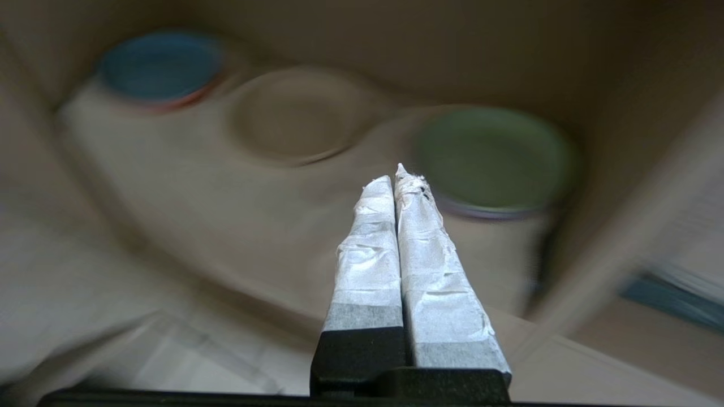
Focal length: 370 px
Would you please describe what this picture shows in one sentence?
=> A gripper with fingers wrapped in white tape points towards a pale shelf holding several coloured plates, with the background blurred.
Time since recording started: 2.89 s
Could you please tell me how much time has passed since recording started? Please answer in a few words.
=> 2.89 s
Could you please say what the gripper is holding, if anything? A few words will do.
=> Nothing, it is empty.
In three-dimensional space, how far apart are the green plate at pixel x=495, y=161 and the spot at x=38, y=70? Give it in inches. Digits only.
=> 27.4
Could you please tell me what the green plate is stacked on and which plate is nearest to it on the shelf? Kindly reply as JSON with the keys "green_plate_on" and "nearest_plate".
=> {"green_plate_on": "purple plate", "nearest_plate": "beige plate"}
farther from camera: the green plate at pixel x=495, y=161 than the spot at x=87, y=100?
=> No
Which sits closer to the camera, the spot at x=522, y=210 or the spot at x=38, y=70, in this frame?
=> spot at x=522, y=210
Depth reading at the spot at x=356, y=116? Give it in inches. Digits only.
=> 22.1
